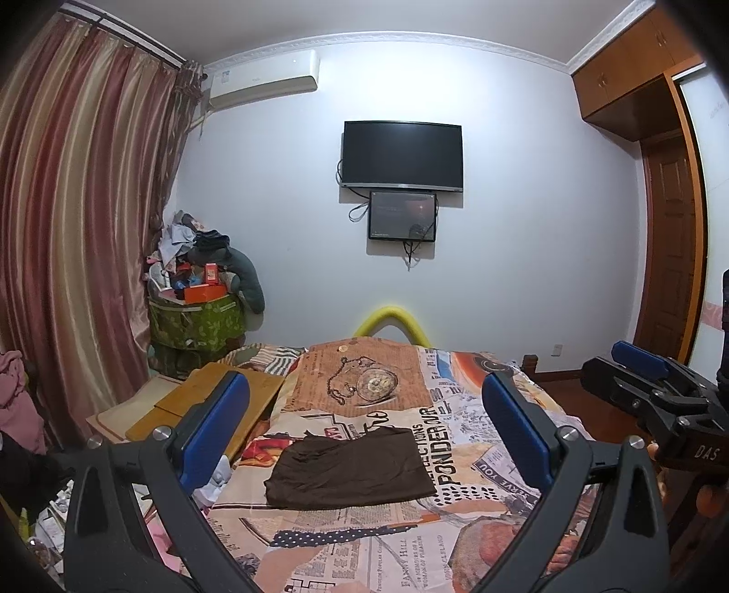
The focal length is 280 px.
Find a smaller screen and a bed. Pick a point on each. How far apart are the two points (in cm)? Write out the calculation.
Smaller screen: pixel (402, 215), depth: about 152.8 cm
Bed: pixel (456, 525), depth: about 26.0 cm
Offset across the image: about 75.1 cm
Depth offset = 152.8 - 26.0 = 126.8 cm
Total distance = sqrt(offset across the image^2 + depth offset^2) = sqrt(75.1^2 + 126.8^2) = 147.4 cm
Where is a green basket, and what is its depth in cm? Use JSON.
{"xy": [196, 324], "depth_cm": 134.6}
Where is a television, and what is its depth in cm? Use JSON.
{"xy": [403, 155], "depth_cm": 145.6}
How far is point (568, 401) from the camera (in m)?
1.443
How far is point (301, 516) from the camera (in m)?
0.310
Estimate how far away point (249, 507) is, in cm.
31.1
